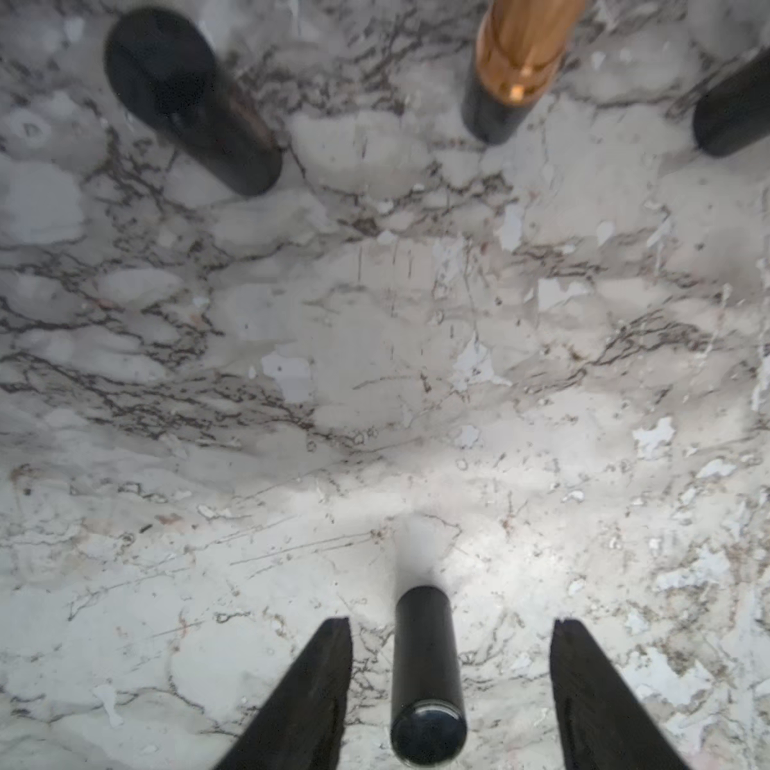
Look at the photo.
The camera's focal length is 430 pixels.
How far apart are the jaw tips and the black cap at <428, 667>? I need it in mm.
32

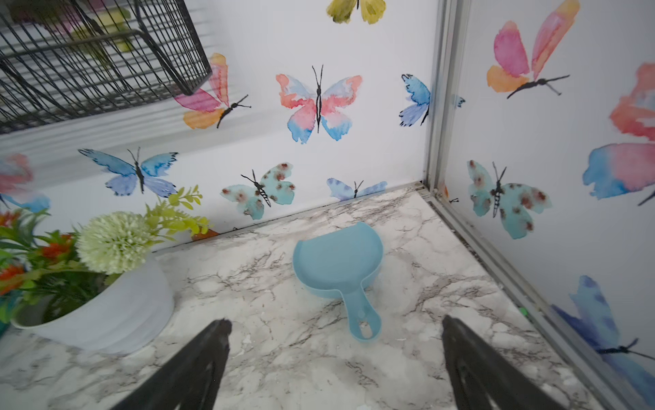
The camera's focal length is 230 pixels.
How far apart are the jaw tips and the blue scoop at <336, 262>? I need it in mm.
267

